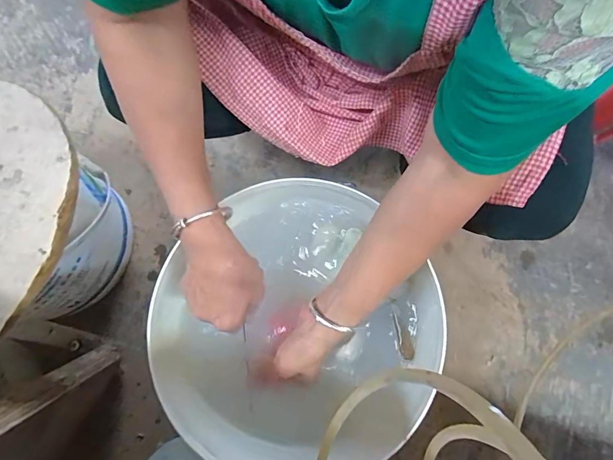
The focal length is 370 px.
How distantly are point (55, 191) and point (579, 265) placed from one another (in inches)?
30.55

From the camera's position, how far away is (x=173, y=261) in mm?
388

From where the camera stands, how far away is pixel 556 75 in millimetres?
182

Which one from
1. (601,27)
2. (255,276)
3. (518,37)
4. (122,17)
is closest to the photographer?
(601,27)

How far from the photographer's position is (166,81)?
30.4cm

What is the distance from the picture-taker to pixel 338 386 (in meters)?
0.443

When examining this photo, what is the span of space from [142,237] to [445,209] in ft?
1.849

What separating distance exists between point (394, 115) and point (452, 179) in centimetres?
10.8

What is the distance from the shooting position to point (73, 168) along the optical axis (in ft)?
1.282

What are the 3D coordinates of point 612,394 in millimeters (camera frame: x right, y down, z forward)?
(504, 269, 590)

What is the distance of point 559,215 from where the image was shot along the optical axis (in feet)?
1.038

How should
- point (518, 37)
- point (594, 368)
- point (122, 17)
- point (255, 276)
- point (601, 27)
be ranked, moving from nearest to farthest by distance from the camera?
point (601, 27) < point (518, 37) < point (122, 17) < point (255, 276) < point (594, 368)

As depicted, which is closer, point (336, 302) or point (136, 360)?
point (336, 302)

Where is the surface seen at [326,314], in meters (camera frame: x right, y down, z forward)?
(0.021, 0.084, 0.374)

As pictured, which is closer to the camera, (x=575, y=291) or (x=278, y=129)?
(x=278, y=129)

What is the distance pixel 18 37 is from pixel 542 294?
1129 millimetres

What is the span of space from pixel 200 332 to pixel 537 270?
1.844 feet

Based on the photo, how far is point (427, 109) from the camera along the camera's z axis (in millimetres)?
327

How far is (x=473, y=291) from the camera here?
63.2cm

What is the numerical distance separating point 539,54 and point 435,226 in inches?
5.84

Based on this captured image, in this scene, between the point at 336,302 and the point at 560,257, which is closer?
the point at 336,302

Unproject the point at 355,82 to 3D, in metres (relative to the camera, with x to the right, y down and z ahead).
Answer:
(0.053, -0.156, 0.382)

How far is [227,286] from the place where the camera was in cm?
33.2
